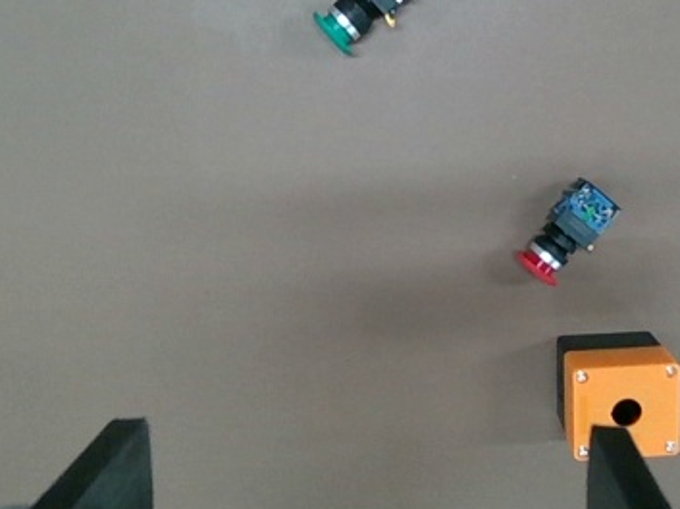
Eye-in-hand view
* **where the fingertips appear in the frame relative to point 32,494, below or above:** above
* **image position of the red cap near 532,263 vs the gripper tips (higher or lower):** higher
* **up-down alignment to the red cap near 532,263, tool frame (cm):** 6 down
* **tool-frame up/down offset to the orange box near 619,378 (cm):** 13 down
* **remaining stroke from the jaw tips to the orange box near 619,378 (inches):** 14
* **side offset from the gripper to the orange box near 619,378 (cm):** 15 right
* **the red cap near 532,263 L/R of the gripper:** right
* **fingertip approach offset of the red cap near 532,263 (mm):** 387
